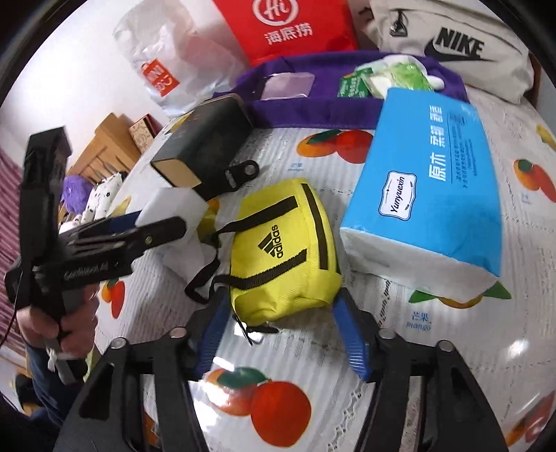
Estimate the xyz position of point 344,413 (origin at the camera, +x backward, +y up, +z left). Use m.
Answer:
(-0.093, -0.108, -0.038)

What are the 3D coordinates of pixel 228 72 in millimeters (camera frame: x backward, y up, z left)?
(-351, 353, 118)

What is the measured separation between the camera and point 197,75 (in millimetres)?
323

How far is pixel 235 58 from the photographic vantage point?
0.344 m

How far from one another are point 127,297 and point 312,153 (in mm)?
274

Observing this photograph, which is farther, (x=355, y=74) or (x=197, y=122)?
(x=355, y=74)

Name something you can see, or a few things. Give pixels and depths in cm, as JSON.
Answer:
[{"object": "fruit-print tablecloth", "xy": [312, 347], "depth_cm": 12.2}, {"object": "blue tissue pack", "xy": [427, 187], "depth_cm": 8.4}]

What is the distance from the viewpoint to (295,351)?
0.124m

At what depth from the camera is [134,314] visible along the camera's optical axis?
0.188 metres

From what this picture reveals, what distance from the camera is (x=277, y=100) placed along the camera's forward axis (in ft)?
0.693

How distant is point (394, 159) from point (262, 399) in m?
0.169

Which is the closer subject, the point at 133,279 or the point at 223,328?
the point at 223,328

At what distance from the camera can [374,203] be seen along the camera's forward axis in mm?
93

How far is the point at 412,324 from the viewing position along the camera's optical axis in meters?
0.106

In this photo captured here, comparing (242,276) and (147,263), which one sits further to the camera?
(147,263)

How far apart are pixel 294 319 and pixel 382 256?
7.1cm

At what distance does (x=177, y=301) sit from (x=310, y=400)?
0.142m

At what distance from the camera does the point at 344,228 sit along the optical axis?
9.7cm
